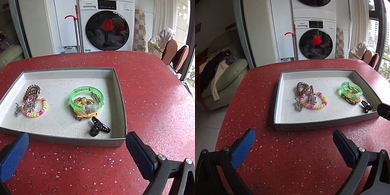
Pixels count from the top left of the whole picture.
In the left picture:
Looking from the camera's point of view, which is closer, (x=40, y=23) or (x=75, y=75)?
(x=75, y=75)

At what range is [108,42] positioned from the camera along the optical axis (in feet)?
3.993

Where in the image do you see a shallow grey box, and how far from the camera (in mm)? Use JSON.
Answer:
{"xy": [72, 140], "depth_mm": 173}

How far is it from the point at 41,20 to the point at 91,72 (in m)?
0.885

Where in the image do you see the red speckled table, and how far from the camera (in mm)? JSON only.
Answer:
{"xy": [155, 103], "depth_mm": 275}

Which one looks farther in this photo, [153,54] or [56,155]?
[153,54]

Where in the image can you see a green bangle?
(86,97)

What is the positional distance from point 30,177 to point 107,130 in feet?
0.544

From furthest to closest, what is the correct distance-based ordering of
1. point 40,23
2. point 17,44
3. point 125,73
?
point 17,44 > point 40,23 > point 125,73

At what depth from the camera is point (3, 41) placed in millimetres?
820

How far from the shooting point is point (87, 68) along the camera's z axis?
0.319m

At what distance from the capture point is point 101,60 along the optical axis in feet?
1.411

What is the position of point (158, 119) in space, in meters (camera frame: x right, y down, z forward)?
(0.145, 0.048, 0.239)

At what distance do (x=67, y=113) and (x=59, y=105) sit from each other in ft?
0.100

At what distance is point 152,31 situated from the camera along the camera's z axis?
122.9 centimetres

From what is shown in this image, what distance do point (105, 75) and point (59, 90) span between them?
0.137 metres

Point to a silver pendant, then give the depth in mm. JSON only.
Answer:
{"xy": [17, 111], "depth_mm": 230}

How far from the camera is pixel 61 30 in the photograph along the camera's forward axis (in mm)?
1127

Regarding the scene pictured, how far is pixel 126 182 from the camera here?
14.7cm

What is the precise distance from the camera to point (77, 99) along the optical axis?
0.263 metres

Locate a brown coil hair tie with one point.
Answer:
(32, 91)

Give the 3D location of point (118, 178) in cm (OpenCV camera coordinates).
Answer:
(4.0, 12.9, 15.3)
